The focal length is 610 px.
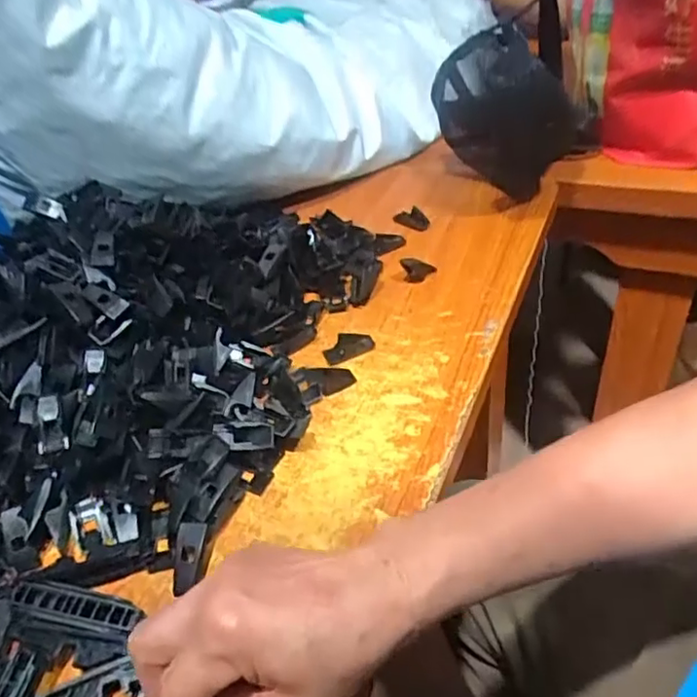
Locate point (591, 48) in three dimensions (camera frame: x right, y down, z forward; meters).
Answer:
(0.273, -0.338, 0.681)

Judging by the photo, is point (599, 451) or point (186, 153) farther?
point (186, 153)

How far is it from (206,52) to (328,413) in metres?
0.35

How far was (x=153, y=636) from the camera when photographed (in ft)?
0.90

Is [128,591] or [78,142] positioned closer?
[128,591]

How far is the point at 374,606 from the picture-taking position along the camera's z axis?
0.27 meters

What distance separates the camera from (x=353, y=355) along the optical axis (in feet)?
1.61

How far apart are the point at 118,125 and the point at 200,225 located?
0.11m

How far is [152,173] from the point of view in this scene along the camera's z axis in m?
0.56

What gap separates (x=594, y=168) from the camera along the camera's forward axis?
676mm

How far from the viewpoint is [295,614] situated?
0.26 m

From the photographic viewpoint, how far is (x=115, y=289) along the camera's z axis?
470mm

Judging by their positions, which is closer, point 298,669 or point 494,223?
point 298,669

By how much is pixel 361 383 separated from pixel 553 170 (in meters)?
0.37

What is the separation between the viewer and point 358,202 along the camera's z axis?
676 millimetres

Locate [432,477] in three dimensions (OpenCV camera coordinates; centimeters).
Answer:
(5.5, 8.4, 39.6)

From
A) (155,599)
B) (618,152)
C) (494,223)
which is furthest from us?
(618,152)

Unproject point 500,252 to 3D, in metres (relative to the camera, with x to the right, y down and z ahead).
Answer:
(0.144, -0.091, 0.573)

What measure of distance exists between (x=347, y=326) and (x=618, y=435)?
10.08 inches

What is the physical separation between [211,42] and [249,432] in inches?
14.91

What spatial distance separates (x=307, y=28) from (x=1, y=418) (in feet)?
1.99

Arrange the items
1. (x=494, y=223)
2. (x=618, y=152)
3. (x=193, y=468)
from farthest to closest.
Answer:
(x=618, y=152) → (x=494, y=223) → (x=193, y=468)

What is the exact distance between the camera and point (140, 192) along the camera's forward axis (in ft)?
1.85
